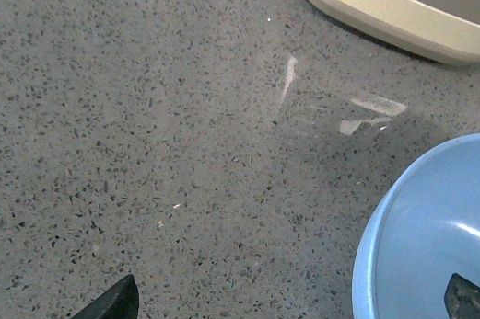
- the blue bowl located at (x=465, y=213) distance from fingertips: 13.1 centimeters.
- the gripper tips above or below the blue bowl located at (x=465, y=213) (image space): Below.
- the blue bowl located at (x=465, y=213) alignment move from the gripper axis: Right: 9.9 centimeters; down: 2.5 centimeters.
